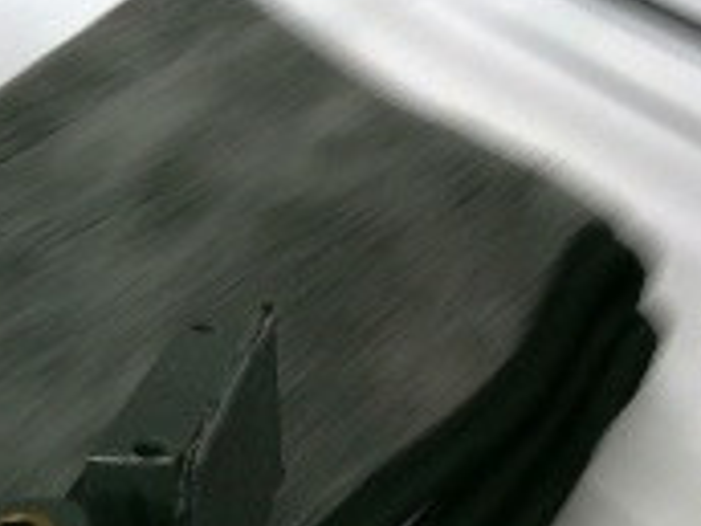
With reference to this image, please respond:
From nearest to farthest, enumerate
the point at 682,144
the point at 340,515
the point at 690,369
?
the point at 340,515 < the point at 690,369 < the point at 682,144

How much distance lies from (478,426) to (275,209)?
2.36 inches

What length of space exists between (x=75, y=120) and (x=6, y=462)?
0.08 m

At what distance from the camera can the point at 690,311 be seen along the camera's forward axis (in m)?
0.16

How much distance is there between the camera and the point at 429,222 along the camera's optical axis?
0.514 ft

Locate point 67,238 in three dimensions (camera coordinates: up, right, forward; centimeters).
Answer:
(0.5, -5.6, 18.1)

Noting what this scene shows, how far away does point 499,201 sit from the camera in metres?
0.15

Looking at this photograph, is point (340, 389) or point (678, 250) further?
point (678, 250)

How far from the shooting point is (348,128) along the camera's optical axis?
17.6cm

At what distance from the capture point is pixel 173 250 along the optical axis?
17.2 cm

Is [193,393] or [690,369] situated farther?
[690,369]

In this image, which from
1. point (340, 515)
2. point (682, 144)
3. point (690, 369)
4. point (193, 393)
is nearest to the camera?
point (193, 393)

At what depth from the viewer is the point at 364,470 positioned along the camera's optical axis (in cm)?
13.5

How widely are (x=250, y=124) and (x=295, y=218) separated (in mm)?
30

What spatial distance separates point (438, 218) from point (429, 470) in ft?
0.15

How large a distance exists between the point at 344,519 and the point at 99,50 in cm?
13.1

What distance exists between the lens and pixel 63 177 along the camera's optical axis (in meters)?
0.19

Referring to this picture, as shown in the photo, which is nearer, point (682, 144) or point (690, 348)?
point (690, 348)

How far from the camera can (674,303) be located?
0.16 meters

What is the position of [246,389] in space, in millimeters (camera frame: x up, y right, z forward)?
(-12, -10, 86)

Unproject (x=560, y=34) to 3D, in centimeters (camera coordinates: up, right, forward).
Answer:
(5.6, 5.2, 21.7)

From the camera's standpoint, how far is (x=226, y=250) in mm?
167
